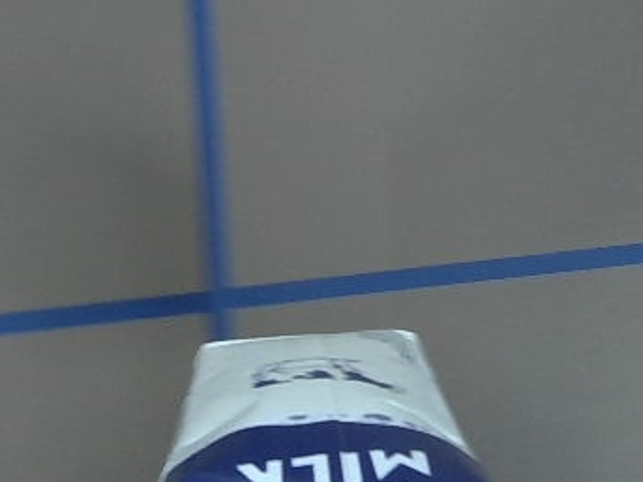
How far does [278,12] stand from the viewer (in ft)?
1.31

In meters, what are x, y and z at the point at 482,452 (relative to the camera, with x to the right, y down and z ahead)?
(0.080, 0.105, 0.433)

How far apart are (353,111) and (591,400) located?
18.7cm

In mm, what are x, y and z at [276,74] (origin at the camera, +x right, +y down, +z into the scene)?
(-21, -77, 402)

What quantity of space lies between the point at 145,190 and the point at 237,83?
65 mm

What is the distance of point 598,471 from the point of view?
443 millimetres

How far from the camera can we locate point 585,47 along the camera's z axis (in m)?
0.42

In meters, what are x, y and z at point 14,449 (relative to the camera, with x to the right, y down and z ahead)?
(-0.145, 0.098, 0.405)

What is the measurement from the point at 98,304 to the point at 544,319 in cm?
21.5

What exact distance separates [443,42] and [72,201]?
0.616 ft

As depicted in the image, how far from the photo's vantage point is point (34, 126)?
1.285ft

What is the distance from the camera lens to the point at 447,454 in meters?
0.20

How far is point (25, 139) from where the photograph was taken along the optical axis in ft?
1.28

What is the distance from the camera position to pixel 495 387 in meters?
0.43

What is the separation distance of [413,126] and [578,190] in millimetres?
87

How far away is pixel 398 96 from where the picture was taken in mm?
410

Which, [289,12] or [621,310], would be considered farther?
[621,310]

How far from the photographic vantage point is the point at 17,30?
0.39m

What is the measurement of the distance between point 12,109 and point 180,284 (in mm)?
110

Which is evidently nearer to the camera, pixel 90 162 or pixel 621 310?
pixel 90 162
